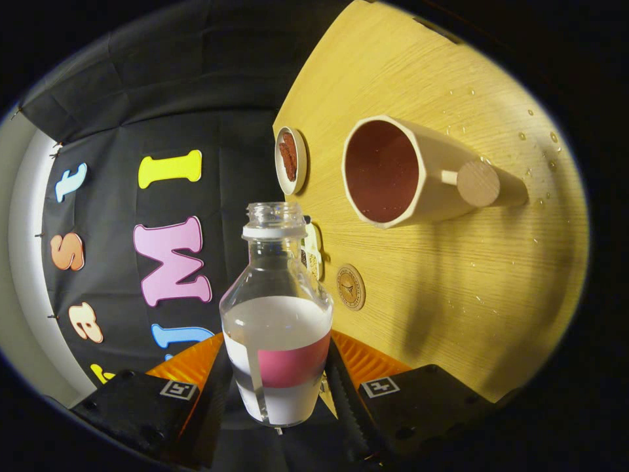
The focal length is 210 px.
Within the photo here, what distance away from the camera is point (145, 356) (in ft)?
1.785

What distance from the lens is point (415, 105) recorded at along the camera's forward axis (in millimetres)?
194

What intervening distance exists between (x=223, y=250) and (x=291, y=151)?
1.532ft

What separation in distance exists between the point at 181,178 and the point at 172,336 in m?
0.737

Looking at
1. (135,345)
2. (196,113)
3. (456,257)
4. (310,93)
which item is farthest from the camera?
(196,113)

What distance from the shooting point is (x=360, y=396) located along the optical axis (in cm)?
6.6

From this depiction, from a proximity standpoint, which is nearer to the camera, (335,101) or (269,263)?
(269,263)

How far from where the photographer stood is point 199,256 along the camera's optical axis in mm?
704

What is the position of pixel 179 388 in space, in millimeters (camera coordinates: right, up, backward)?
(-55, -76, -55)

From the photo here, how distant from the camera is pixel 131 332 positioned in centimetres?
54.6

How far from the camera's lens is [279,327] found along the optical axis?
0.090m

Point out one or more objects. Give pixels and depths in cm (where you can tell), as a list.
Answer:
- table (445, 295): 19.9 cm
- small dish (290, 160): 57.2 cm
- cup (413, 174)
- small round coaster (350, 286): 38.3 cm
- bottle (276, 328): 9.0 cm

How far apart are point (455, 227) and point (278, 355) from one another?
8.01 inches

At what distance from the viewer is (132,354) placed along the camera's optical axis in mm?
520

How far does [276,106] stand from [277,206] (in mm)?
1067

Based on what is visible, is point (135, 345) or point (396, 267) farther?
point (135, 345)

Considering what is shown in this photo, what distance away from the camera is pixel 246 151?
0.828 metres

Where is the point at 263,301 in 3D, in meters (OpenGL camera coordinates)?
(-0.024, -0.036, -0.096)
